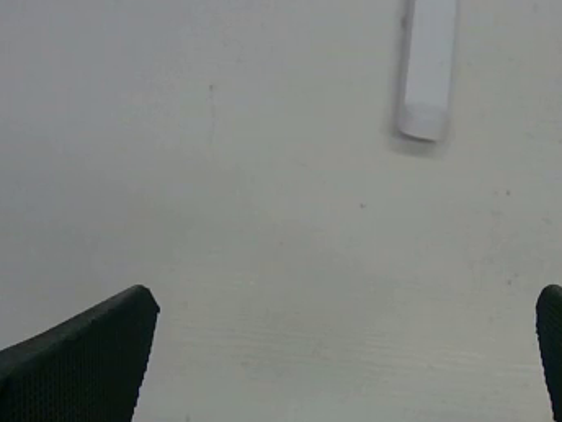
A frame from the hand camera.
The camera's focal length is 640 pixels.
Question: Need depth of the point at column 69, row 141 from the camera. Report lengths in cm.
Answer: Its depth is about 41.1 cm.

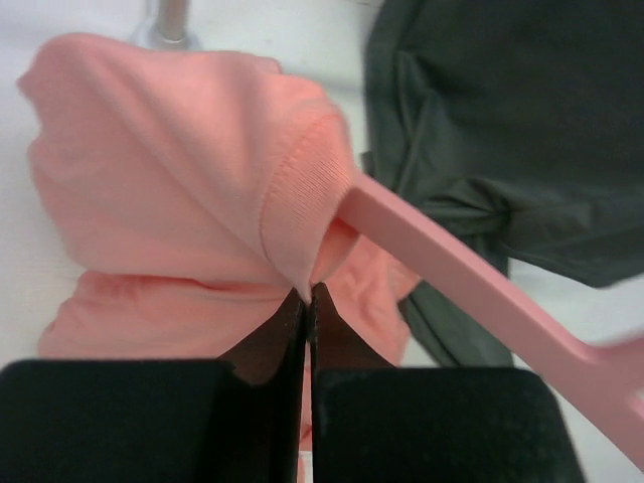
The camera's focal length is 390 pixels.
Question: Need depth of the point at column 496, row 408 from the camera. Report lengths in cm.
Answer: Its depth is about 3.1 cm.

